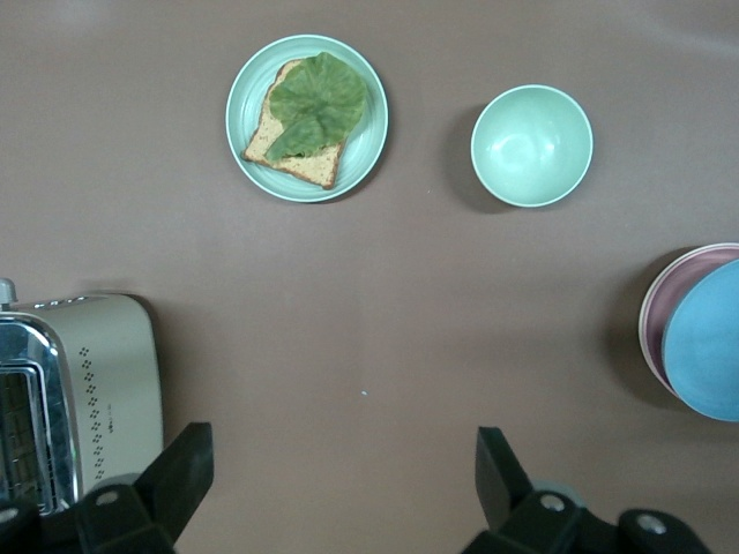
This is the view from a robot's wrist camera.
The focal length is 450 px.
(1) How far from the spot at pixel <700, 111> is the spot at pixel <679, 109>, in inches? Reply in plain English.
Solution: The segment joining the spot at pixel <679, 109> and the spot at pixel <700, 111> has a length of 1.0 in.
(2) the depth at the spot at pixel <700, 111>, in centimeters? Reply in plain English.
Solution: The spot at pixel <700, 111> appears at a camera distance of 53.6 cm.
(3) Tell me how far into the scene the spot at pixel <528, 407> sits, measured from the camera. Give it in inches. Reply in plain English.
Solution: The spot at pixel <528, 407> has a depth from the camera of 22.7 in.
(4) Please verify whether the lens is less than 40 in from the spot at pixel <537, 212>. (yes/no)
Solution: Yes.
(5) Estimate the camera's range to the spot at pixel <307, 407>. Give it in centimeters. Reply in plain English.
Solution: The camera sees the spot at pixel <307, 407> at a depth of 59.3 cm.
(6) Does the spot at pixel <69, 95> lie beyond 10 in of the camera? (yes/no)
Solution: Yes.
